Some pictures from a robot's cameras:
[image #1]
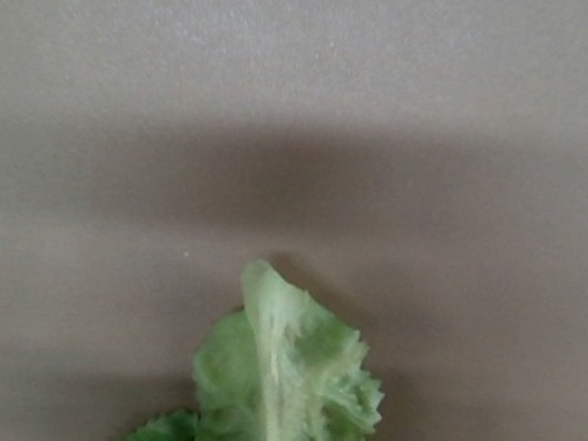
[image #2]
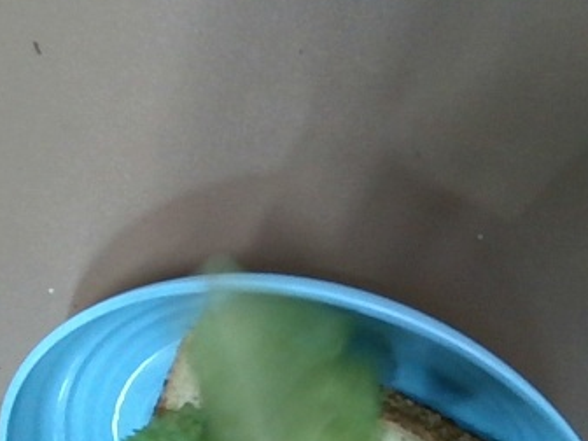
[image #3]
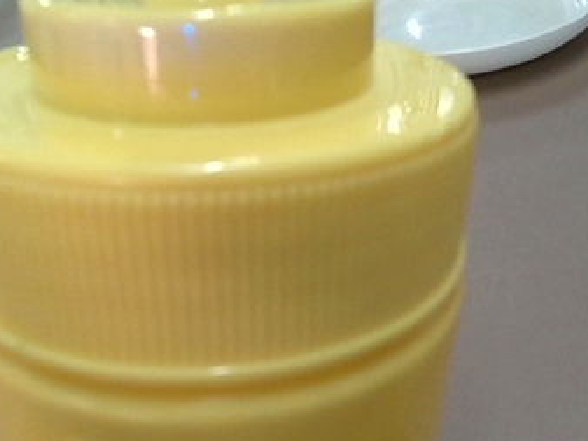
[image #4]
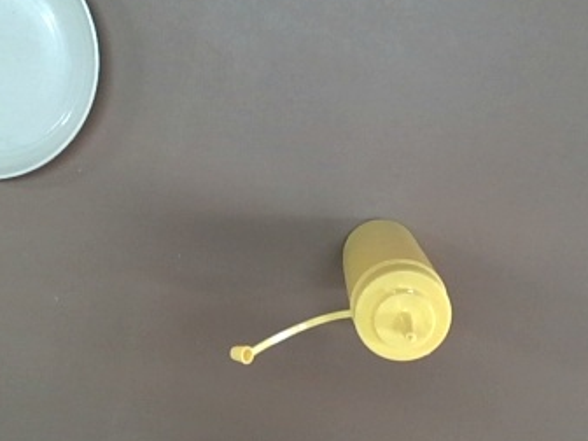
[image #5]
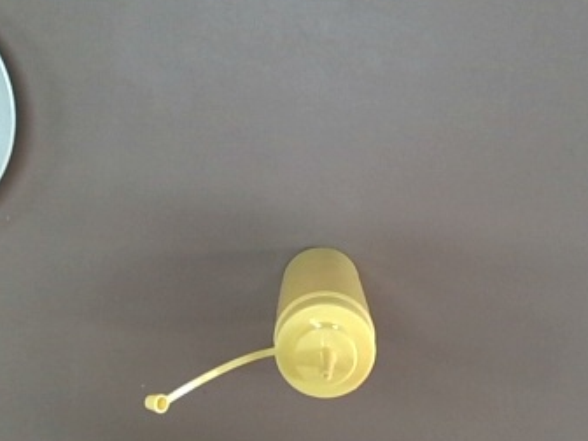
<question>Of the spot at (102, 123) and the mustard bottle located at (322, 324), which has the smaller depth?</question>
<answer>the mustard bottle located at (322, 324)</answer>
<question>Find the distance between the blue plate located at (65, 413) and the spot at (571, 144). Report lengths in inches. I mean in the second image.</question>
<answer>6.8 inches</answer>
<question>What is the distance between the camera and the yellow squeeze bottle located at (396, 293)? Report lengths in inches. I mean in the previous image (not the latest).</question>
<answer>16.5 inches</answer>
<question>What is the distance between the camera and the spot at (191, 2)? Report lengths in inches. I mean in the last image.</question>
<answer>21.1 inches</answer>
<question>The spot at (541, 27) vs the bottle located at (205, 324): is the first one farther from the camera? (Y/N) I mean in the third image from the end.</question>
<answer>Y</answer>
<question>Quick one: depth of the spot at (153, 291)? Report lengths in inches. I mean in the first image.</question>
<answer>8.9 inches</answer>
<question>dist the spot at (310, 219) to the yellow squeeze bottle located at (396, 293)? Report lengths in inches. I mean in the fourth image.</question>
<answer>6.9 inches</answer>
